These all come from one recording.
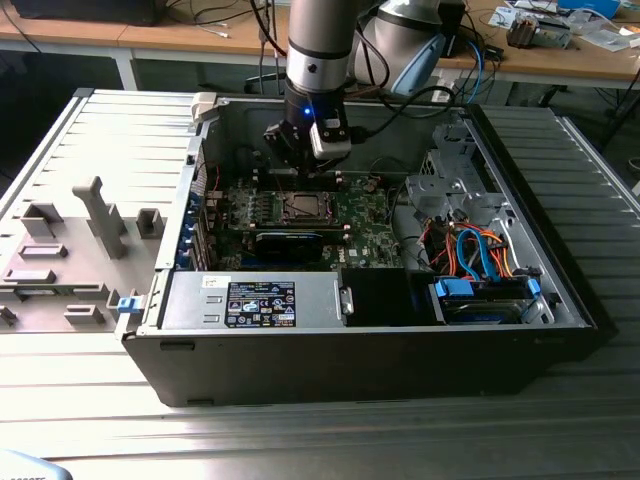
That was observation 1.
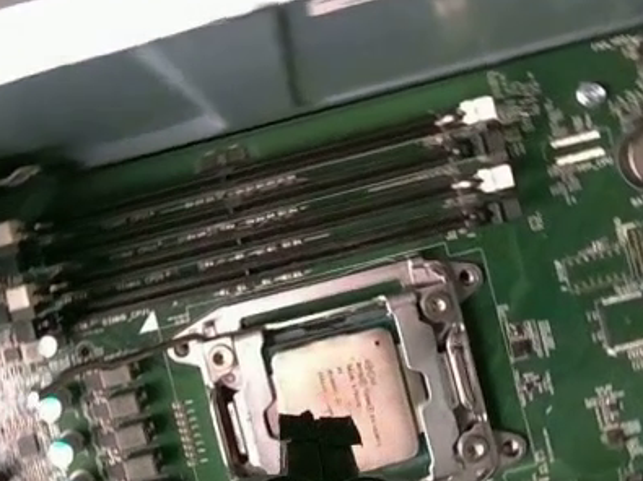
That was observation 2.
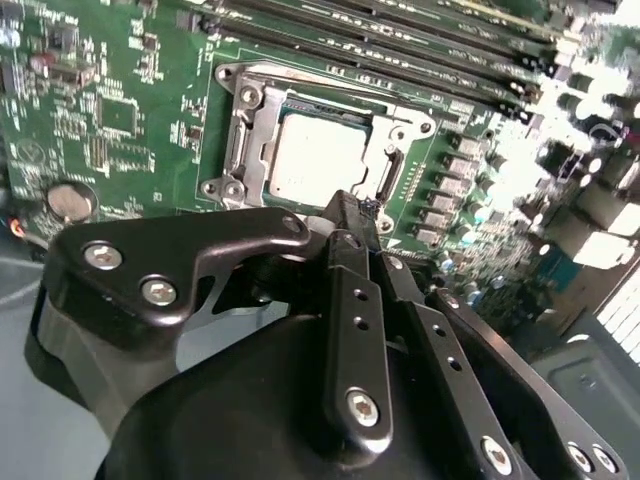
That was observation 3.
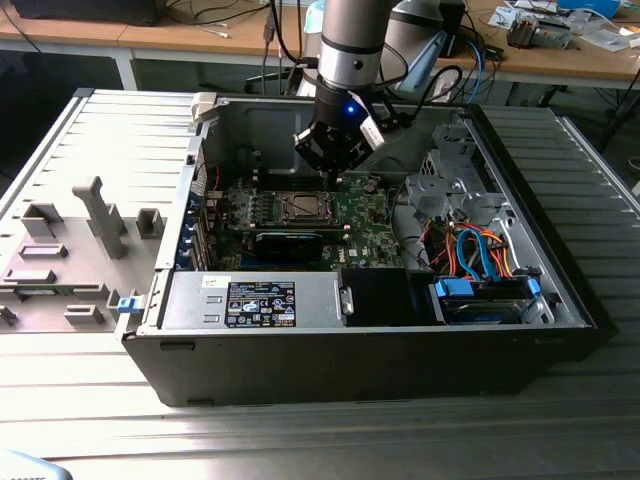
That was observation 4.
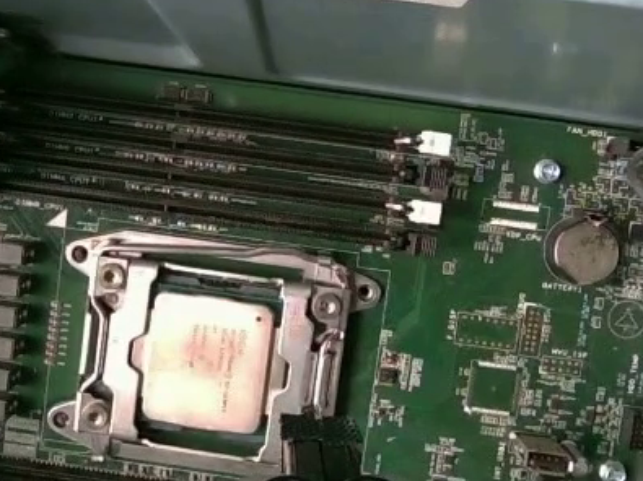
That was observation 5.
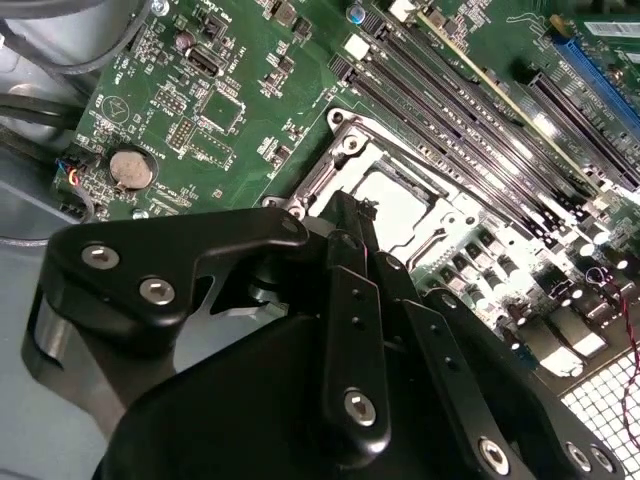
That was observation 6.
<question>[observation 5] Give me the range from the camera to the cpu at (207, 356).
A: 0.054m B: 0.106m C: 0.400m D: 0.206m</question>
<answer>D: 0.206m</answer>
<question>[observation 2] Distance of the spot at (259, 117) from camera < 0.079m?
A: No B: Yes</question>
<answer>A: No</answer>
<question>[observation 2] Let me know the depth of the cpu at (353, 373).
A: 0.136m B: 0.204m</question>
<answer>B: 0.204m</answer>
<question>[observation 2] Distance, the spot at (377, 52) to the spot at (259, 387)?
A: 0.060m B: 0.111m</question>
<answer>B: 0.111m</answer>
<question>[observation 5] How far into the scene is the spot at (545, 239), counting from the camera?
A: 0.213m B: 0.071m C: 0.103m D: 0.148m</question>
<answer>A: 0.213m</answer>
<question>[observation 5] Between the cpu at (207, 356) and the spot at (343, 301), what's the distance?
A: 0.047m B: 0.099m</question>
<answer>A: 0.047m</answer>
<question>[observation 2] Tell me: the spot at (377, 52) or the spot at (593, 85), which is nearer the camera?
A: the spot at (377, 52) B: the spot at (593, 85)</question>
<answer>A: the spot at (377, 52)</answer>
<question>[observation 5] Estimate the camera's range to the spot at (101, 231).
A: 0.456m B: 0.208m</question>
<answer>B: 0.208m</answer>
